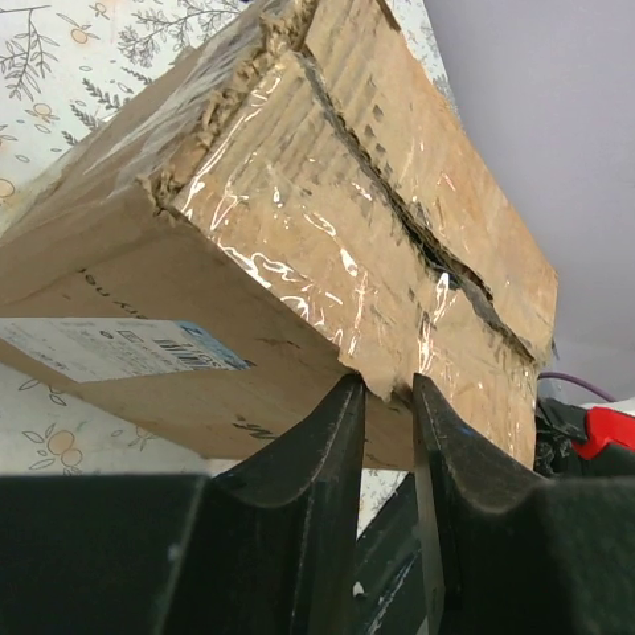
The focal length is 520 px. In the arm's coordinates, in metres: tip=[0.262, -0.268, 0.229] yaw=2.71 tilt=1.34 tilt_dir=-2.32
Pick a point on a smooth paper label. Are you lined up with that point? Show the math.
Smooth paper label: pixel (89, 349)
Going straight down, the gripper lands at: (274, 400)
Offset right in the image ≈ -0.038 m
Offset up in the image ≈ 0.019 m
Image right, in the arm's axes = (cos(yaw), sin(yaw)) = (cos(2.71), sin(2.71)) = (-0.908, 0.418)
Image up, in the arm's axes = (-sin(yaw), cos(yaw)) = (-0.418, -0.908)
Move = offset right × image right + offset up × image up = -0.038 × (-0.908, 0.418) + 0.019 × (-0.418, -0.908) = (0.027, -0.033) m
New position = tip + move = (0.262, -0.268) + (0.027, -0.033) = (0.289, -0.301) m
Distance to move = √(0.027² + (-0.033)²) = 0.043 m
Lined up (within 0.02 m)? 0.043 ≥ 0.02, so no
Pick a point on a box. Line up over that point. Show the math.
Box: pixel (286, 221)
Going straight down, the gripper lands at: (274, 400)
Offset right in the image ≈ -0.045 m, after correcting for the viewing angle (in raw pixels, the point is right of the landing spot)
Offset up in the image ≈ 0.031 m
Image right, in the arm's axes = (cos(yaw), sin(yaw)) = (cos(2.71), sin(2.71)) = (-0.908, 0.418)
Image up, in the arm's axes = (-sin(yaw), cos(yaw)) = (-0.418, -0.908)
Move = offset right × image right + offset up × image up = -0.045 × (-0.908, 0.418) + 0.031 × (-0.418, -0.908) = (0.028, -0.047) m
New position = tip + move = (0.262, -0.268) + (0.028, -0.047) = (0.290, -0.315) m
Distance to move = √(0.028² + (-0.047)²) = 0.055 m
Lined up already (within 0.02 m)? 0.055 ≥ 0.02, so no
